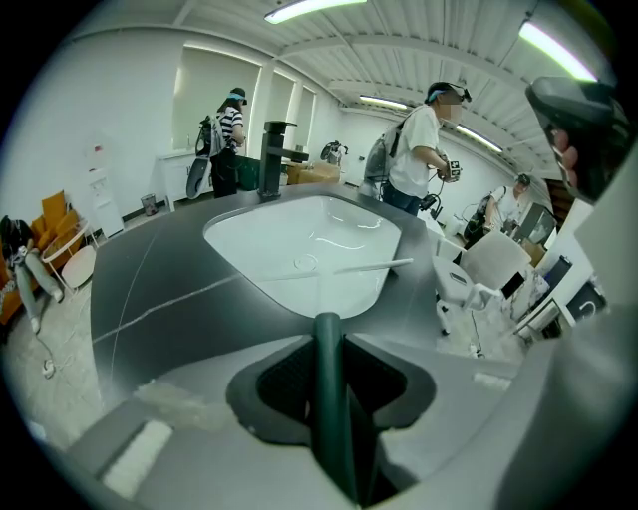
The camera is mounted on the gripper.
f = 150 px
[request] Can you tell how far the spot at pixel column 379, row 282 is from the camera (feet)? Digits only.
[reply] 0.6
[request] From where the camera sits, does the black faucet at column 274, row 160 lie nearer than the spot at pixel column 434, row 309?
[reply] no
[request] How big is the depth gap between the spot at pixel column 312, row 163 and the spot at pixel column 220, row 270 (feet)? Digits only.
[reply] 8.6
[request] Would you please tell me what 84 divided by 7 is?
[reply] 84 divided by 7 is 12.
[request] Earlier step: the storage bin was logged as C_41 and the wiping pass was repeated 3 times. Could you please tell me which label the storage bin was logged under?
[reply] C_41
[request] Is it the case that the spot at pixel column 295, row 170 is closer to the camera than the spot at pixel column 442, row 222?
[reply] yes
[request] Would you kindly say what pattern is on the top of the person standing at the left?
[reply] Black and white stripes.
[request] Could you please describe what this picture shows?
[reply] A fisheye view over a dark countertop with a white basin, in a bright room where several people wearing backpacks and headgear are standing among furniture and equipment.
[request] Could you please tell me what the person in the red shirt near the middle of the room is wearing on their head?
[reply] A cap, but the shirt is white.
